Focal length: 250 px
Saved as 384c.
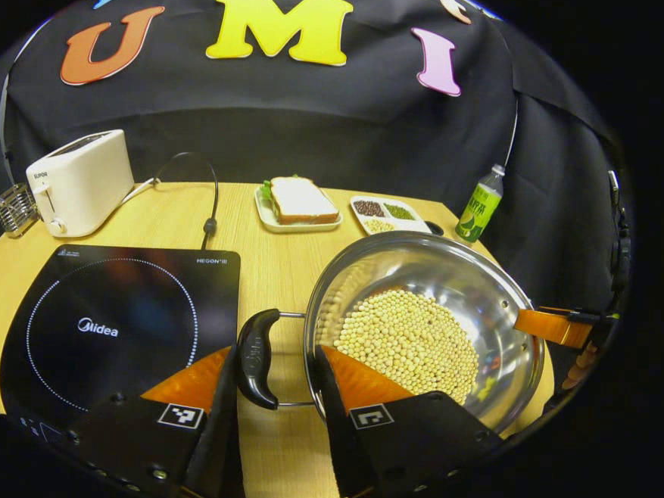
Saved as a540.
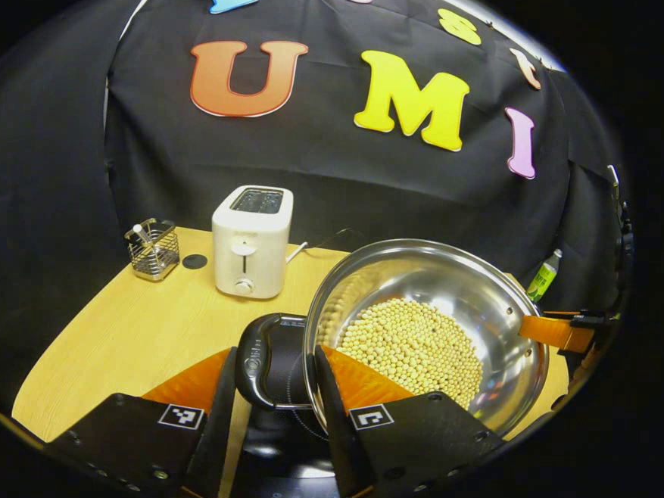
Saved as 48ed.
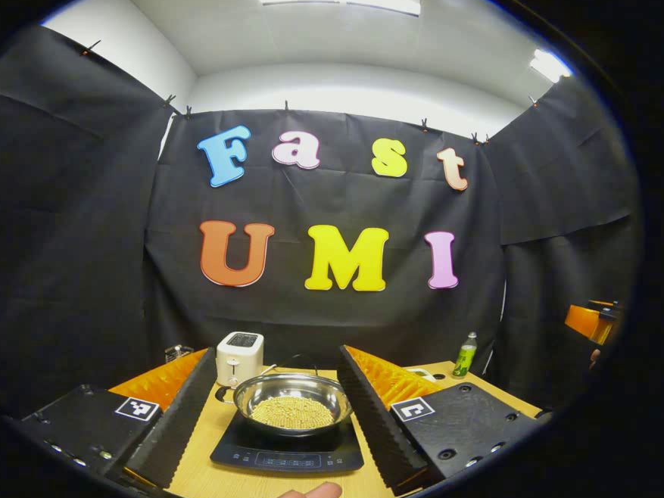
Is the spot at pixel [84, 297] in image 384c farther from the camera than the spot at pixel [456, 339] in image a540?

no

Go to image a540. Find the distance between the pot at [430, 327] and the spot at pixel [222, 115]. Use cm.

63.1 cm

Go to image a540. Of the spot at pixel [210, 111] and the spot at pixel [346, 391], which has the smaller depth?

the spot at pixel [346, 391]

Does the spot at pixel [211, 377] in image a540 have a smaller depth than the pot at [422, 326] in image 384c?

yes

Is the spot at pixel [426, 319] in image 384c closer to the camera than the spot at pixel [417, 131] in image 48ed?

yes

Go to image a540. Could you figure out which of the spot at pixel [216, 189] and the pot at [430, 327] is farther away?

the spot at pixel [216, 189]

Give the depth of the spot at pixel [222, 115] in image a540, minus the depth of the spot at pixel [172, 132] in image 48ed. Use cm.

-49.7 cm

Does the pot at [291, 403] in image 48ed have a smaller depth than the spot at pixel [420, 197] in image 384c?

yes

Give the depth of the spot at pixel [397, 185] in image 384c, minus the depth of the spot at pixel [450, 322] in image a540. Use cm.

40.7 cm

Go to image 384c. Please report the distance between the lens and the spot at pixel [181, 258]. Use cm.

21.6 cm

